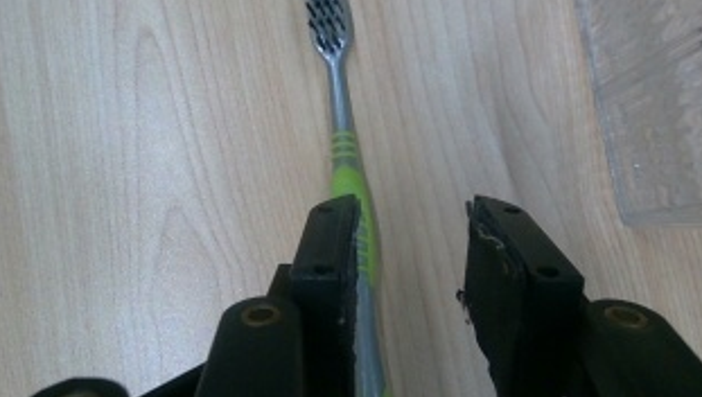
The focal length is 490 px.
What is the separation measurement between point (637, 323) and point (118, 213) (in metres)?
0.147

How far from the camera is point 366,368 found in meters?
0.151

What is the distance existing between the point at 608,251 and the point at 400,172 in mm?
78

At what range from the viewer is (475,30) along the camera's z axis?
17.4 centimetres

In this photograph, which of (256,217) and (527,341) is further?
(256,217)

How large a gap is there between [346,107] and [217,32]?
0.163ft

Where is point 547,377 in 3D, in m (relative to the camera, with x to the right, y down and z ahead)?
(0.031, 0.028, 0.075)

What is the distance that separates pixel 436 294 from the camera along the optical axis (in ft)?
0.536

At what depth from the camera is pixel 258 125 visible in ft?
0.541

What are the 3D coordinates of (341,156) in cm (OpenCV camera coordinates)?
(-0.3, -1.3, 15.6)

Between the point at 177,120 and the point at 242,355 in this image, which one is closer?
the point at 242,355

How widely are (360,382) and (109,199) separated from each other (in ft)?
0.324

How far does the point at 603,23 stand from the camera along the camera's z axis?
163mm

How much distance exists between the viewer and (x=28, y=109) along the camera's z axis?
6.30 inches

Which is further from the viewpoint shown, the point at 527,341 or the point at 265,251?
the point at 265,251

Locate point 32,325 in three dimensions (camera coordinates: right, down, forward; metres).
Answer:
(-0.099, 0.040, 0.153)

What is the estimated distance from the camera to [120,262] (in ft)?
0.516

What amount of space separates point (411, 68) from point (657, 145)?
81 mm

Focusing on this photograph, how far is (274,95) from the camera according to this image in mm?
166

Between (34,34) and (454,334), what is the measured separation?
0.169 metres

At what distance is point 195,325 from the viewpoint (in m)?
0.157
